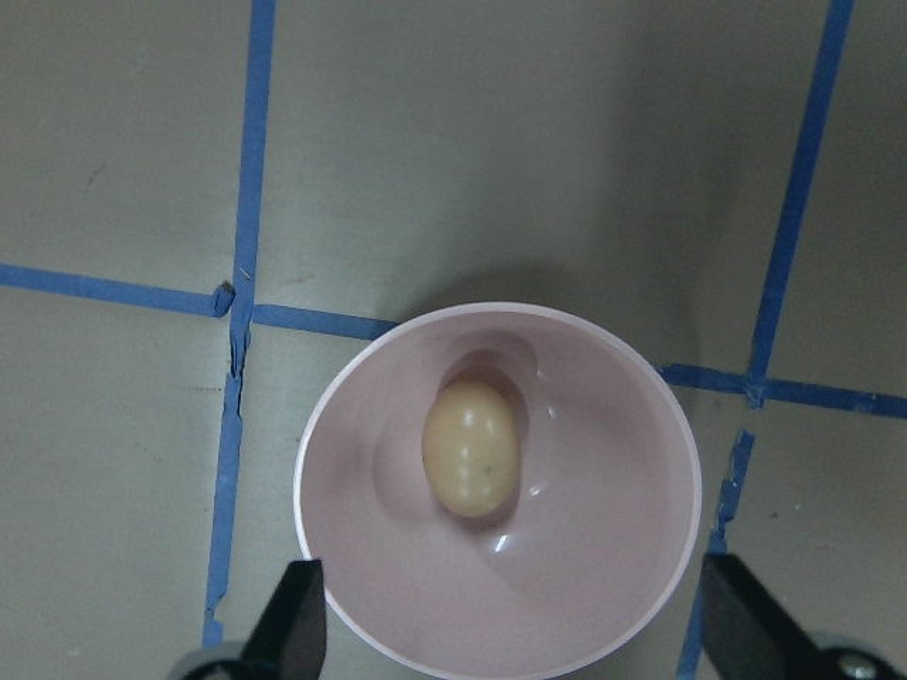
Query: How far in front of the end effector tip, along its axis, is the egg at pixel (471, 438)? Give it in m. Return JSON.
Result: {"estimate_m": 0.110}
